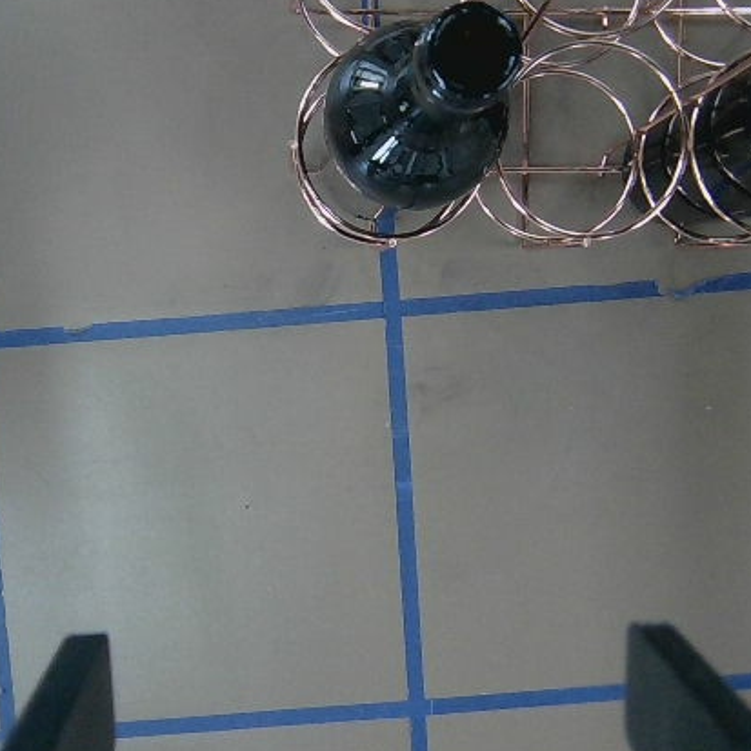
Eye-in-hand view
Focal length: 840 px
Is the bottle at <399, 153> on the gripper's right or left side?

right

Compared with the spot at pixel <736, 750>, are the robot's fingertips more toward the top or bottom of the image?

top

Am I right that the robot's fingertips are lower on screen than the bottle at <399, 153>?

yes

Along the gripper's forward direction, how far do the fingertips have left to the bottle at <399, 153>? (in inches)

6.3 in

